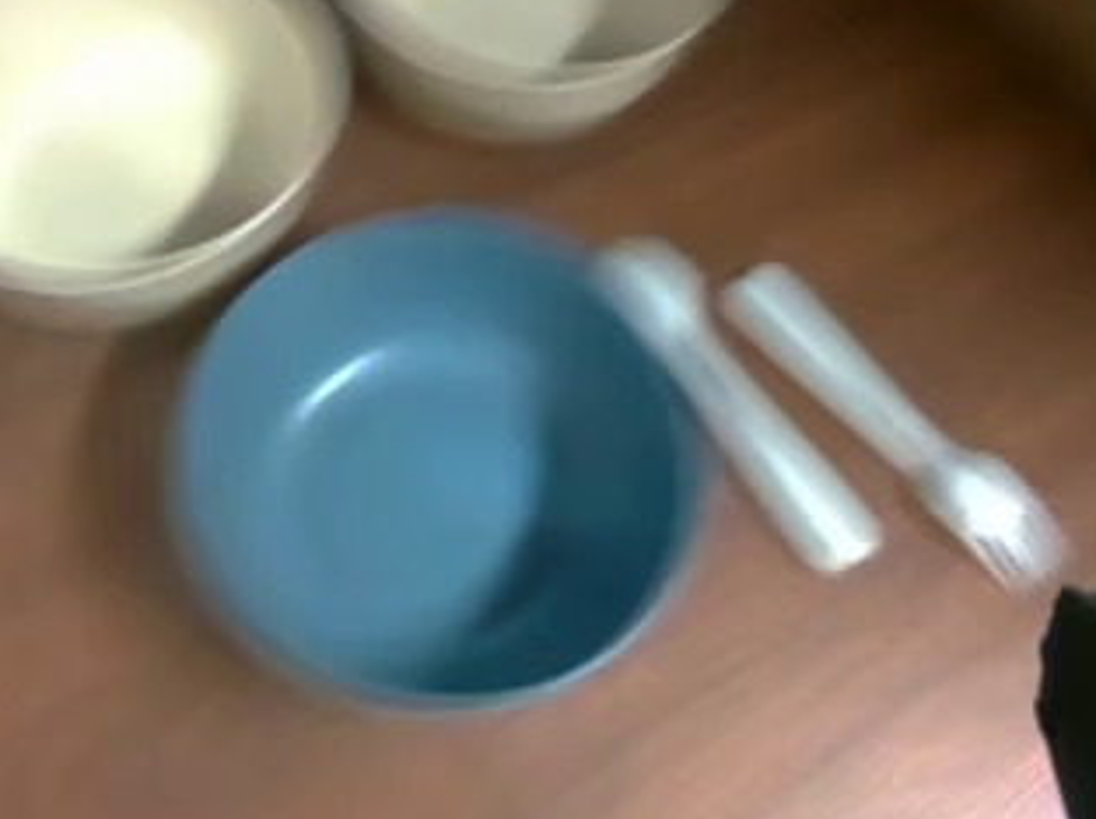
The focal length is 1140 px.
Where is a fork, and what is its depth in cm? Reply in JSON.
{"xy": [978, 495], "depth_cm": 42.3}
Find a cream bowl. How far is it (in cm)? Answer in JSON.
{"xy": [113, 89], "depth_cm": 50.5}
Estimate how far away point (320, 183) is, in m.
0.49
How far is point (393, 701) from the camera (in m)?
0.35
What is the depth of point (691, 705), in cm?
38.6
